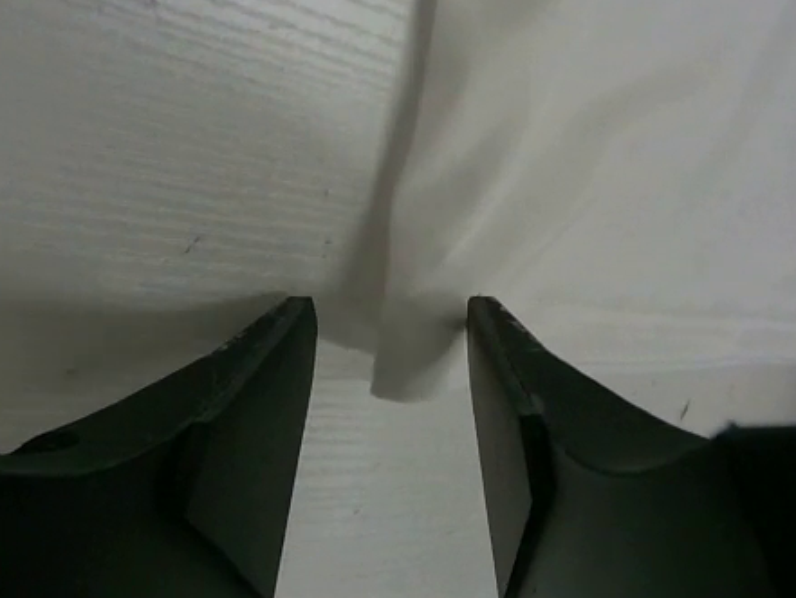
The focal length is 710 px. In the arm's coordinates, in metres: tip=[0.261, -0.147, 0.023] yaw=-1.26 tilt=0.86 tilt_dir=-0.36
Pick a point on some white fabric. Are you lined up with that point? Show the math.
White fabric: pixel (712, 74)
Spot straight below the gripper: (352, 296)
Error right in the image ≈ 0.127 m
Error up in the image ≈ 0.048 m
Image right, in the arm's axes = (cos(yaw), sin(yaw)) = (cos(-1.26), sin(-1.26)) = (0.306, -0.952)
Image up, in the arm's axes = (-sin(yaw), cos(yaw)) = (0.952, 0.306)
Move = error right × image right + error up × image up = 0.127 × (0.306, -0.952) + 0.048 × (0.952, 0.306) = (0.085, -0.106) m
Goal = tip + move = (0.261, -0.147) + (0.085, -0.106) = (0.346, -0.253) m
Length of the move = √(0.085² + (-0.106)²) = 0.136 m
Lined up (within 0.02 m)? 0.136 ≥ 0.02, so no
